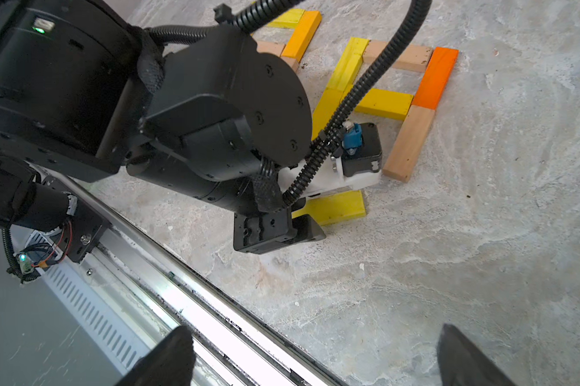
Input: What is the orange block at pixel (x=443, y=59)'s position relative to the fingertips, in the tool frame?
Output: right 16.8 cm, up 4.2 cm, forward 33.5 cm
Input: Exercise: find the lateral displacement from the fingertips to the yellow bar at pixel (x=342, y=207).
Output: right 3.4 cm
Input: How far does the arm still need to advance before the fingertips are even with the yellow bar at pixel (x=342, y=207)?
Output: roughly 22.6 cm
